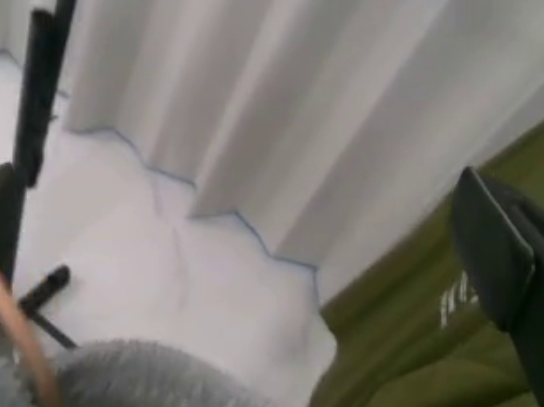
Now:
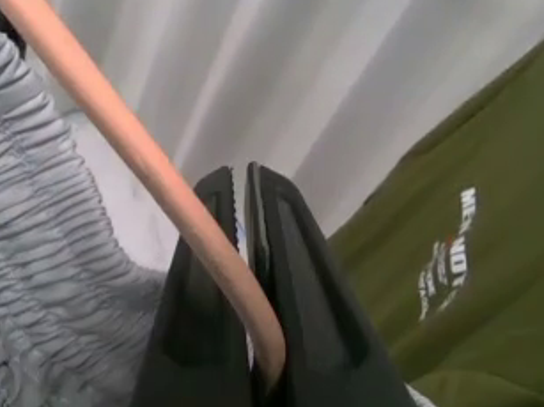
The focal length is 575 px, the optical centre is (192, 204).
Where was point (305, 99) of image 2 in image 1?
[328, 118]
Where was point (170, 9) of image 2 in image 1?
[198, 28]
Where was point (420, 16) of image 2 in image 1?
[443, 40]
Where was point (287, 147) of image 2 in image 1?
[310, 165]
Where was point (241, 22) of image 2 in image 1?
[267, 41]
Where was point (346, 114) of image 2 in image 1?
[368, 133]
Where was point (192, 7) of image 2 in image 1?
[219, 27]
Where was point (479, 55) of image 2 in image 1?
[501, 78]
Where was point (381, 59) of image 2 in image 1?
[404, 80]
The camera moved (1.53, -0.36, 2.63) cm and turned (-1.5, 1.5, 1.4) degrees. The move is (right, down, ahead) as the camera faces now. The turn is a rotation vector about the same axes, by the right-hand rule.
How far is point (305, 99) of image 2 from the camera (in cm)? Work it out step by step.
Same point in image 1: (328, 118)
Lens distortion: small
Without the rotation = (328, 118) rotated by (1.5, -1.5, -1.4) degrees = (310, 100)
Parallax in x = 310 - 305 = 5 px, too small to triangulate
Estimated depth: about 120.1 cm
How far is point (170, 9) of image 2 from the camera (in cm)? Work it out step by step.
Same point in image 1: (198, 28)
Lens distortion: small
Without the rotation = (198, 28) rotated by (1.5, -1.5, -1.4) degrees = (178, 11)
Parallax in x = 178 - 170 = 8 px, too small to triangulate
Estimated depth: about 121.8 cm
